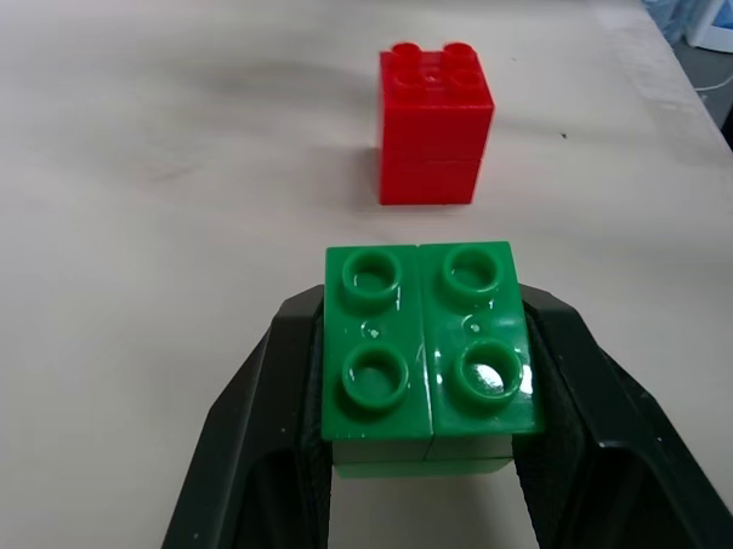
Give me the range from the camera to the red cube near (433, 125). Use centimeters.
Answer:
~13.2 centimeters.
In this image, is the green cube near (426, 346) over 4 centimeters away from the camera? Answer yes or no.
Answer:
Yes.
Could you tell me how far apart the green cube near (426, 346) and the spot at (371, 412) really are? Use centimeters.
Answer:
~1.3 centimeters.
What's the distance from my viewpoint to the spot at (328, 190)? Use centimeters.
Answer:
~15.5 centimeters.
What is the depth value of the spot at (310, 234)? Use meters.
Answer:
~0.144 meters.
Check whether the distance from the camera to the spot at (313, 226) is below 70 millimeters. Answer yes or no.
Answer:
No.
